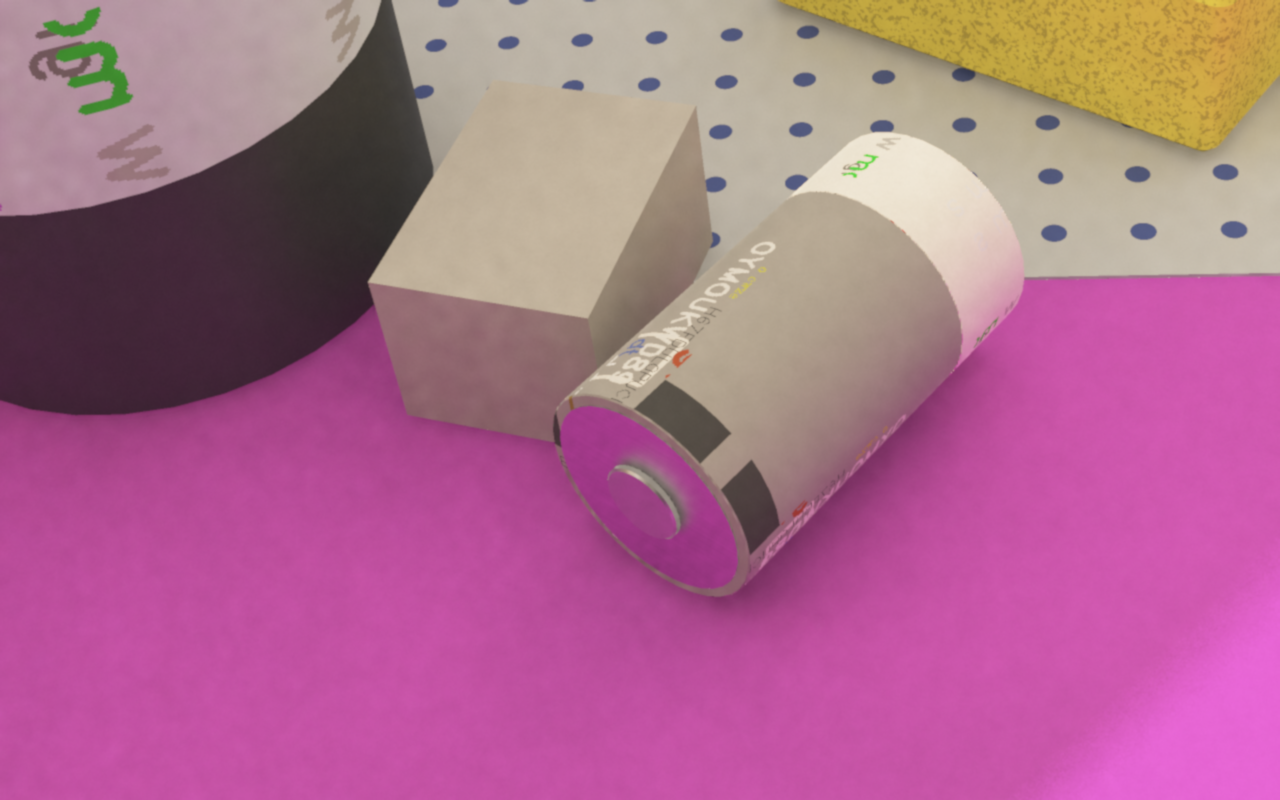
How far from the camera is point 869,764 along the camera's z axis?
0.244 metres

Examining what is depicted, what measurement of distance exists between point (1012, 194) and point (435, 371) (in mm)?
95

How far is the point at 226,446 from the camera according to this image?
0.966ft

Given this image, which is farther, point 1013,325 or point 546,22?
point 546,22

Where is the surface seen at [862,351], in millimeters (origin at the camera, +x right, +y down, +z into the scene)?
(28, -6, 255)

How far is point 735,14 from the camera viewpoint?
352mm

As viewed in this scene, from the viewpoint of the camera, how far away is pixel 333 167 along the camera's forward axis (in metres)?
0.291

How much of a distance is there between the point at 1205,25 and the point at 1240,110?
2.3 cm

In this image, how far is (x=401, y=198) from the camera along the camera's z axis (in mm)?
311

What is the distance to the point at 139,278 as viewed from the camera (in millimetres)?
282

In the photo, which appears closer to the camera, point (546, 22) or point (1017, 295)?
point (1017, 295)

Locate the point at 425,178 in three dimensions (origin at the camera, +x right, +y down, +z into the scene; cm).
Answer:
(-3.4, -3.6, 32.2)

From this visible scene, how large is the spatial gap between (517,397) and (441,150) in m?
0.070

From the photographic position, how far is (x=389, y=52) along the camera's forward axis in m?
0.302

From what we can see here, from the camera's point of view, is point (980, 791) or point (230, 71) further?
point (230, 71)

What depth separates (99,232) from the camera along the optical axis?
0.275m

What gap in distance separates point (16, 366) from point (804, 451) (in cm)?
12.3

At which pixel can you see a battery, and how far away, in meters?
(790, 362), 0.250 meters
